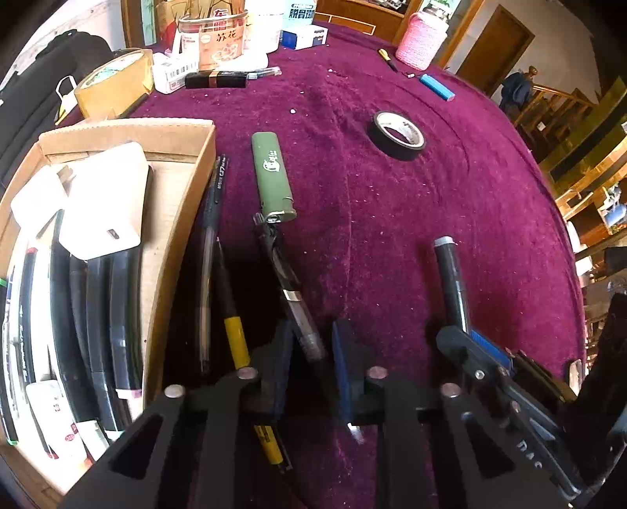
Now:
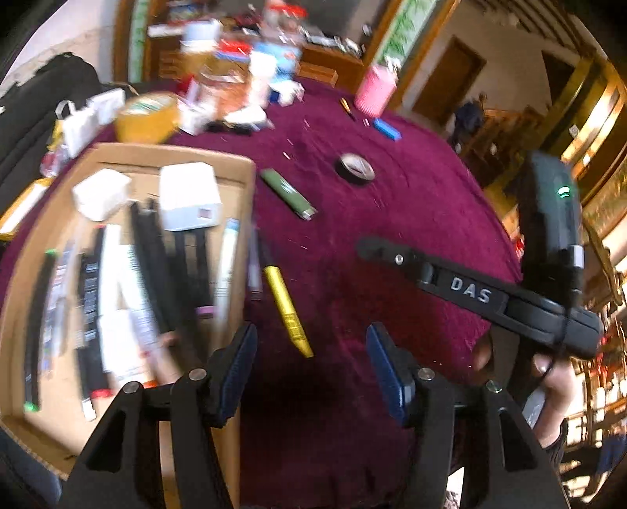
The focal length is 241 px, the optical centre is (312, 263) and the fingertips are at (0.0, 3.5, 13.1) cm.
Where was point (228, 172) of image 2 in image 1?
[180, 144]
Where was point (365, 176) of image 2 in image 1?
[410, 143]
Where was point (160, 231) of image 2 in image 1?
[69, 263]
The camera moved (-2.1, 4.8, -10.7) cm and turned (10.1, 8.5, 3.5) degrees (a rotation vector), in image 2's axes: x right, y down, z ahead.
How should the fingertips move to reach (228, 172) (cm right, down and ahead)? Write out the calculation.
Match in image 1: (180, 144)
Lens distortion: too large to triangulate
Estimated depth ~ 23.7 cm
Right of the camera ~ -9.1 cm
Down from the camera ~ -9.9 cm
From the fingertips = (right, down, depth) - fingertips = (-9.1, -9.9, 23.7) - (0.0, 3.5, 13.1) = (-9.1, -13.4, 10.6) cm
Between the fingers? no
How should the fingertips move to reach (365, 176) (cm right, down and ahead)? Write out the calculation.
Match in image 1: (410, 143)
Lens distortion: too large to triangulate
Estimated depth ~ 32.7 cm
Right of the camera ~ 7.6 cm
Down from the camera ~ -12.6 cm
From the fingertips = (right, down, depth) - fingertips = (7.6, -12.6, 32.7) - (0.0, 3.5, 13.1) = (7.6, -16.1, 19.6) cm
Between the fingers? no
